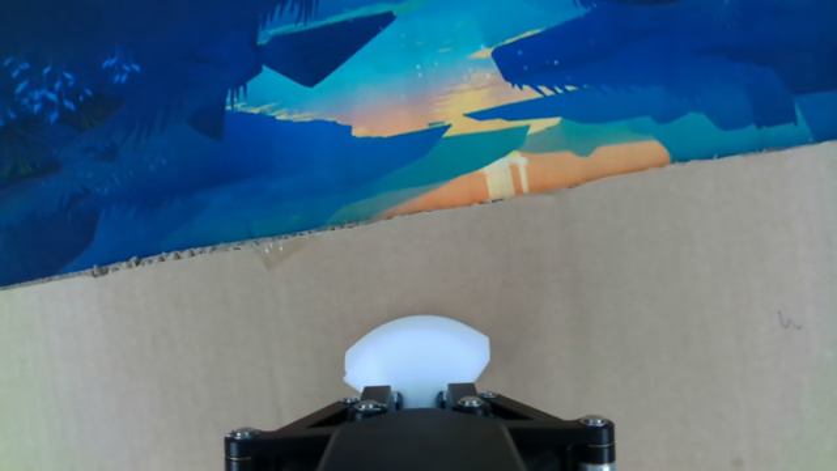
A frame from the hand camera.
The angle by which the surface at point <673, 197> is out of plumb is 90°.
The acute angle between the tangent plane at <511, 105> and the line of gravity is 90°.
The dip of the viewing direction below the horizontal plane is 86°.
